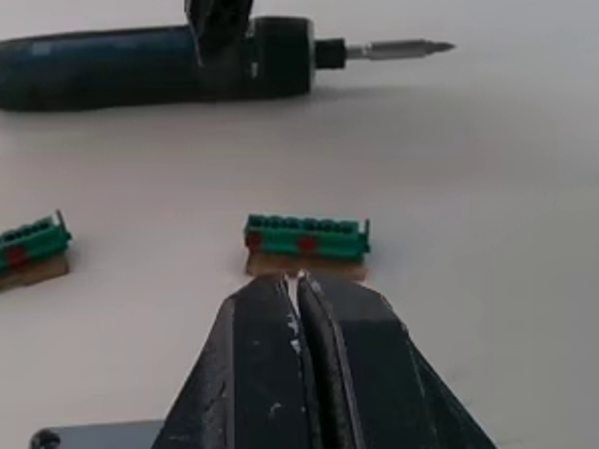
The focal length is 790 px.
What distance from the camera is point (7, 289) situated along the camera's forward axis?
0.30 meters

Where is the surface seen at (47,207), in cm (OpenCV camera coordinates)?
(-10.8, -0.7, 32.9)

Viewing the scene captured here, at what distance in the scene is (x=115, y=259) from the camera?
0.30m

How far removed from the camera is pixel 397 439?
0.211 ft

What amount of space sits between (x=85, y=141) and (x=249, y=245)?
0.12 meters

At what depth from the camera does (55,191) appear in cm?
33.7

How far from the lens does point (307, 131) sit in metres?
0.36

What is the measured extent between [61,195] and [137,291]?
70mm

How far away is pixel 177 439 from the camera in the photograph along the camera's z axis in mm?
65

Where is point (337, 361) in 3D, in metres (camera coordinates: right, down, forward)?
(0.003, 0.013, 0.072)

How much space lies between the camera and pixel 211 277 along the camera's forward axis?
0.978ft

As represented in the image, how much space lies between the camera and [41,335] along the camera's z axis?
27.9cm

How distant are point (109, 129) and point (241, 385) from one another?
314 millimetres

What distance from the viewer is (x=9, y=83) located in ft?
1.20

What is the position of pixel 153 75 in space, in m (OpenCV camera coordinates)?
(-0.068, -0.070, 0.363)

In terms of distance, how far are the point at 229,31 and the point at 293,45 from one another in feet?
0.12
